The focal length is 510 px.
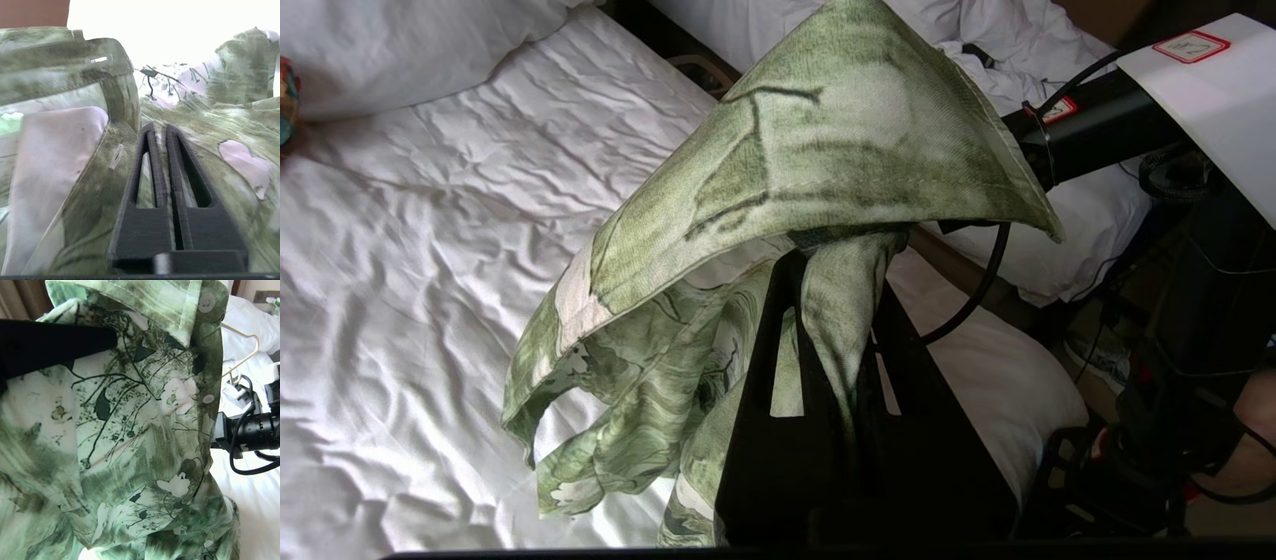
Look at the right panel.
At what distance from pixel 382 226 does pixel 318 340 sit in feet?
0.552

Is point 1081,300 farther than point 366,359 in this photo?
Yes

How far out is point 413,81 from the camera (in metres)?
0.776

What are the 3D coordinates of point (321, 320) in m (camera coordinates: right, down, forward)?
(-0.497, 0.033, 0.553)

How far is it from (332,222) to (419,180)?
0.117 m

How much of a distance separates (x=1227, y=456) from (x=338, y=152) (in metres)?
1.144

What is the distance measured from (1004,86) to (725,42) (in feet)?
2.686

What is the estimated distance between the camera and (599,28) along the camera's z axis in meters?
1.055

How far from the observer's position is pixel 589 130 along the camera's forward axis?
842 mm

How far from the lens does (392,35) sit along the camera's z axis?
735mm

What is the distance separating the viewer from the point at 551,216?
714mm

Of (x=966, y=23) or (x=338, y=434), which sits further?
(x=966, y=23)

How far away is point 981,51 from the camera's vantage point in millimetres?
1265

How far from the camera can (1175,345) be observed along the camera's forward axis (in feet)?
1.404

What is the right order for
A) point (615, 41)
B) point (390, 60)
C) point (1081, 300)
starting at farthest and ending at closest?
point (1081, 300) → point (615, 41) → point (390, 60)

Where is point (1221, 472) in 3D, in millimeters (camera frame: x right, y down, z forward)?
(462, 188, 517)

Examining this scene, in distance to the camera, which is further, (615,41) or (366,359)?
(615,41)

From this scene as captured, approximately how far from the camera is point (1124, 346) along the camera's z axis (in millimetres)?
1477

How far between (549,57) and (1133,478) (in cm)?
111.8

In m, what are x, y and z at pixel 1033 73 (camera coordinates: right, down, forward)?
(0.668, -0.562, 1.291)

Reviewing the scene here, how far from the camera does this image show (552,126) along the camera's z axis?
831 mm

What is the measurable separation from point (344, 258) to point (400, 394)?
0.698ft

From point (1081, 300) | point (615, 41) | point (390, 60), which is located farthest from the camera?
point (1081, 300)
